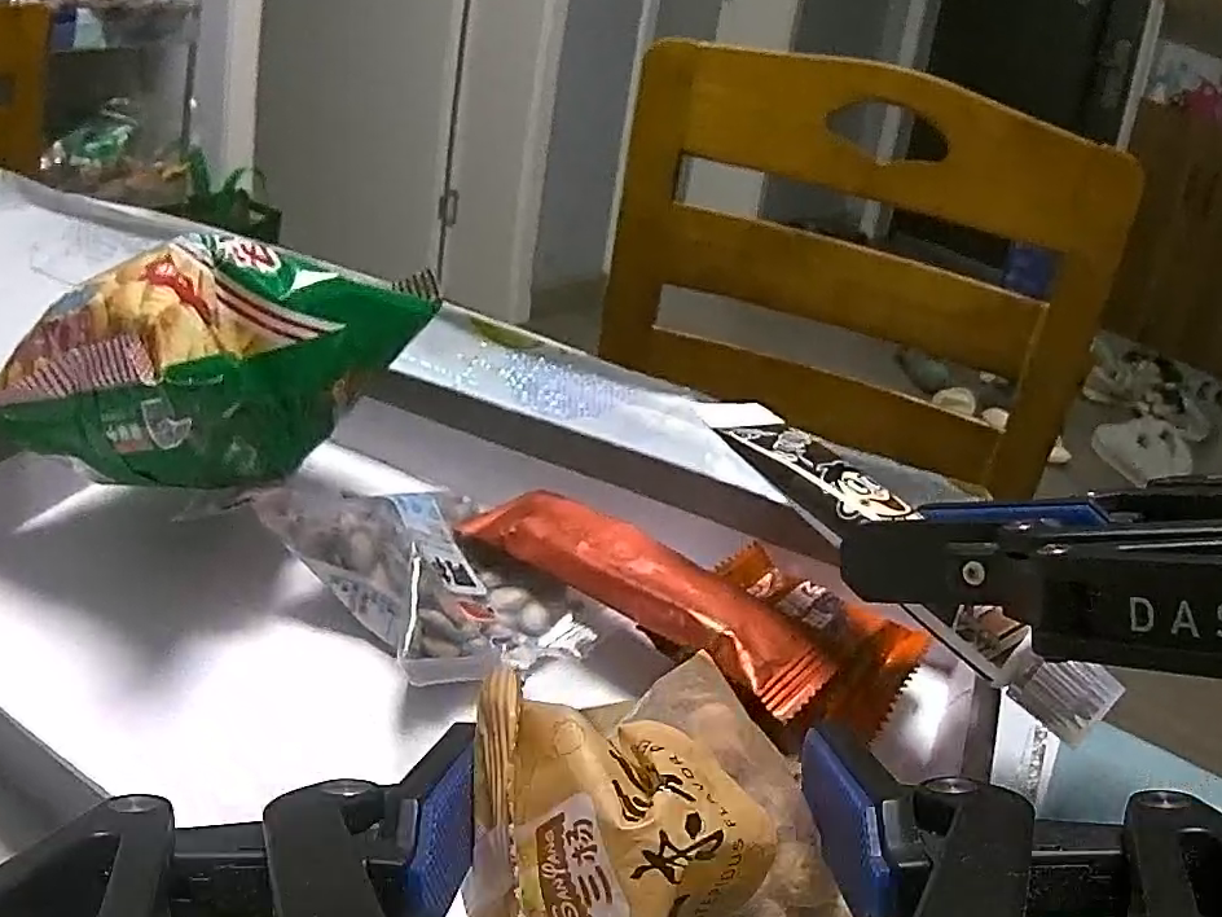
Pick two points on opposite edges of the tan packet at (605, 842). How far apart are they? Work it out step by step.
Actual size ≈ 4.0 cm
Opposite edges: (476, 835), (775, 852)
Size in pixels = sqrt((775 - 476)^2 + (852 - 835)^2) = 299 px
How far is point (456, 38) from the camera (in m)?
2.316
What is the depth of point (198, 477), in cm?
25.5
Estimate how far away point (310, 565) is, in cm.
26.3
